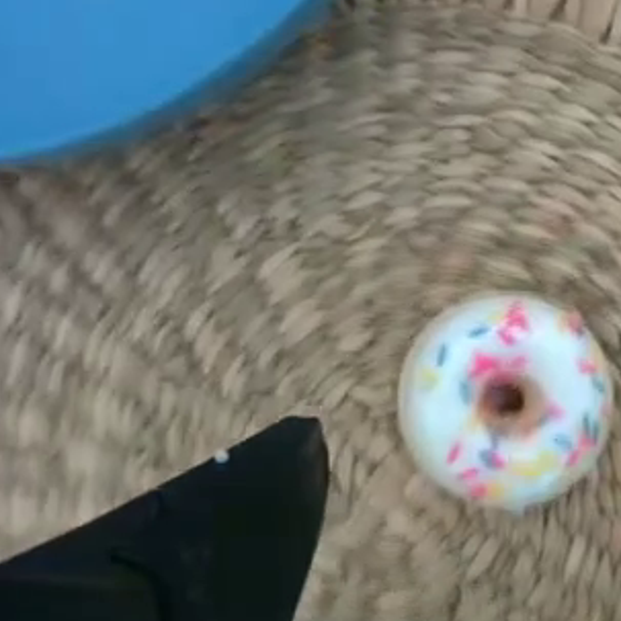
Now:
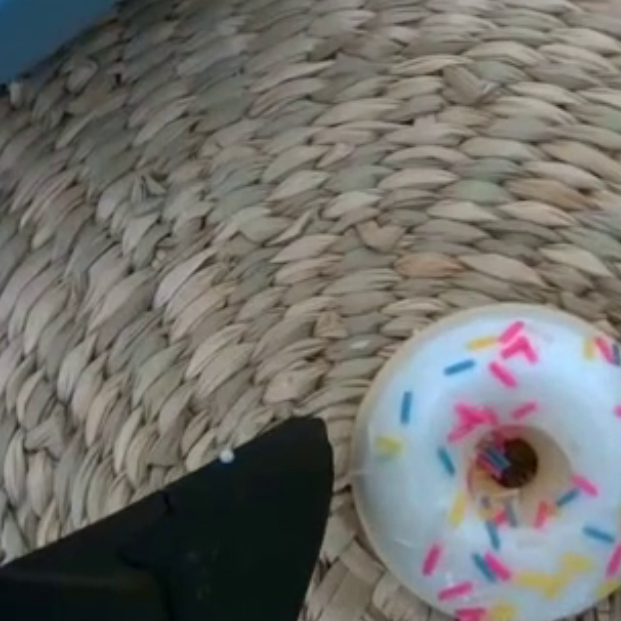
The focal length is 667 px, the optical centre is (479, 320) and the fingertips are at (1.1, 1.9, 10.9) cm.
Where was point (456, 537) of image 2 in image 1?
[469, 441]
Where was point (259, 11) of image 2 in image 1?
[340, 72]
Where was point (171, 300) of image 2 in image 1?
[270, 277]
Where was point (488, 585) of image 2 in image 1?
[489, 471]
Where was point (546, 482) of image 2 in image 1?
[529, 409]
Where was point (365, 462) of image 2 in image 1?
[411, 391]
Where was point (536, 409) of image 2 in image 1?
[525, 363]
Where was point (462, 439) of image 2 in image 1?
[478, 379]
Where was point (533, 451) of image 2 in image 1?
[522, 390]
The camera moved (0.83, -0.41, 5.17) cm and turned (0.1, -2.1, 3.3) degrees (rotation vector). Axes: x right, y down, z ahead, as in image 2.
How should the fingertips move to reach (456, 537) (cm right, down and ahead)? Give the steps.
In image 1: (469, 441)
Lens distortion: small
Corrected for the turn = (469, 441) rotated by (-0.1, 2.1, -3.3) degrees = (500, 442)
Shift in y = 442 - 537 = -95 px
Pixels from centre = 442 - 320 = 122 px
Depth = (focal length · move down - pixels from centre · move ahead) / shift = (667 · (-0.41) - 122 · 5.17) / (-95) = (-273.47 - 630.74) / (-95) = -904.21 / (-95) = 9.5 cm
Right of the camera = (x - centre x) · depth / focal length = (456 - 479) · 9.5 / 667 = -0.3 cm
Down from the camera = (y - centre y) · depth / focal length = (537 - 320) · 9.5 / 667 = 3.1 cm
From the fingertips = (right, down, depth) - fingertips = (-0.3, 3.1, 9.5) - (1.1, 1.9, 10.9) = (-1.4, 1.2, -1.4) cm
Between the fingers? yes
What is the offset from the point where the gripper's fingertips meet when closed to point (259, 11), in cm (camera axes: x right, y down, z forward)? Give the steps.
In image 1: (340, 72)
Lens distortion: small
Corrected for the turn = (340, 72) rotated by (-0.1, 2.1, -3.3) degrees = (352, 83)
Shift in x = 352 - 259 = 93 px
Pixels from centre = 352 - 479 = -127 px
Depth = (focal length · move right - pixels from centre · move ahead) / shift = (667 · 0.83 - (-127) · 5.17) / 93 = (553.61 - (-656.59)) / 93 = 1210.2 / 93 = 13.0 cm
Right of the camera = (x - centre x) · depth / focal length = (259 - 479) · 13.0 / 667 = -4.3 cm
Down from the camera = (y - centre y) · depth / focal length = (11 - 320) · 13.0 / 667 = -6.0 cm
From the fingertips = (right, down, depth) - fingertips = (-4.3, -6.0, 13.0) - (1.1, 1.9, 10.9) = (-5.4, -7.9, 2.1) cm
Between the fingers? no
